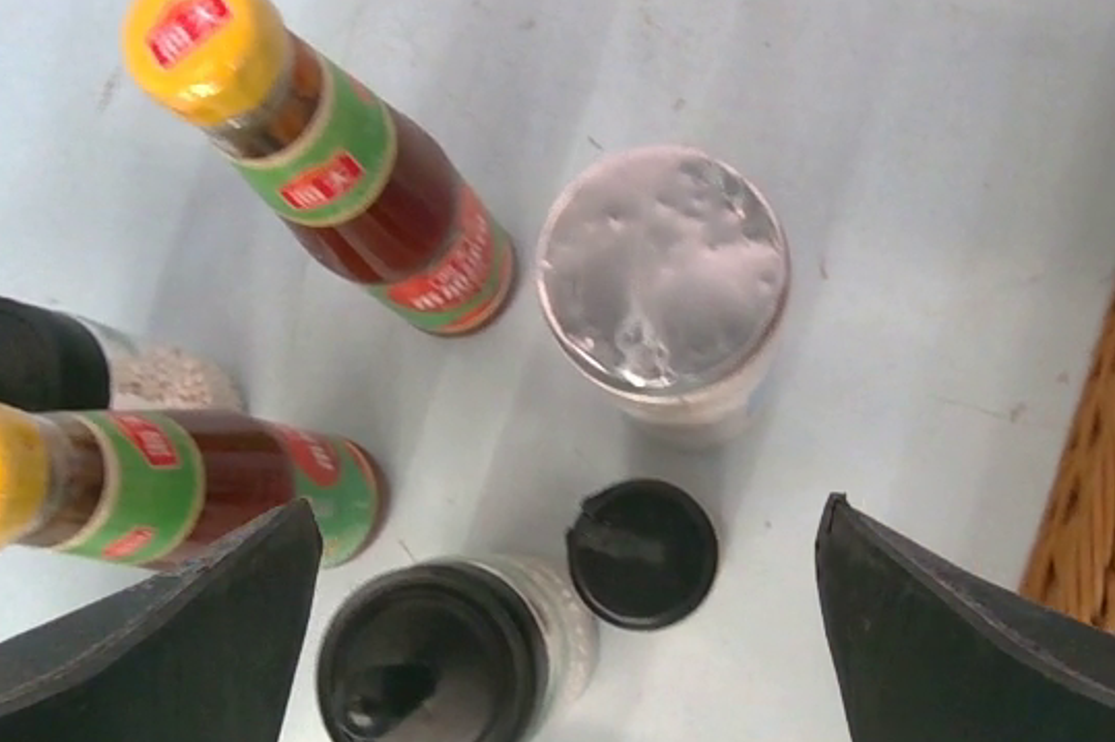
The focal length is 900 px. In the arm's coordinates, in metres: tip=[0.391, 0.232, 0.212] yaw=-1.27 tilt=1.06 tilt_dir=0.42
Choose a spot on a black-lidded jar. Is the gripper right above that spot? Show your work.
Black-lidded jar: pixel (458, 645)
Spot straight below the gripper: (632, 539)
Gap right in the image ≈ -0.044 m
Gap up in the image ≈ -0.028 m
Image right, in the arm's axes = (cos(yaw), sin(yaw)) = (cos(-1.27), sin(-1.27)) = (0.296, -0.955)
Image up, in the arm's axes = (-sin(yaw), cos(yaw)) = (0.955, 0.296)
Move = gap right * image right + gap up * image up = -0.044 * (0.296, -0.955) + (-0.028) * (0.955, 0.296) = (-0.040, 0.034) m
Goal = tip + move = (0.391, 0.232) + (-0.040, 0.034) = (0.351, 0.266) m
Length of the move = sqrt((-0.040)^2 + 0.034^2) = 0.052 m
Lined up (within 0.02 m)? 0.052 >= 0.02, so no
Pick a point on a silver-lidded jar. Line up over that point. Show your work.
Silver-lidded jar: pixel (665, 253)
Spot straight below the gripper: (632, 539)
Gap right in the image ≈ 0.014 m
Gap up in the image ≈ 0.064 m
Image right, in the arm's axes = (cos(yaw), sin(yaw)) = (cos(-1.27), sin(-1.27)) = (0.296, -0.955)
Image up, in the arm's axes = (-sin(yaw), cos(yaw)) = (0.955, 0.296)
Move = gap right * image right + gap up * image up = 0.014 * (0.296, -0.955) + 0.064 * (0.955, 0.296) = (0.065, 0.006) m
Goal = tip + move = (0.391, 0.232) + (0.065, 0.006) = (0.456, 0.238) m
Length of the move = sqrt(0.065^2 + 0.006^2) = 0.065 m
Lined up before the move (within 0.02 m)? 0.065 >= 0.02, so no
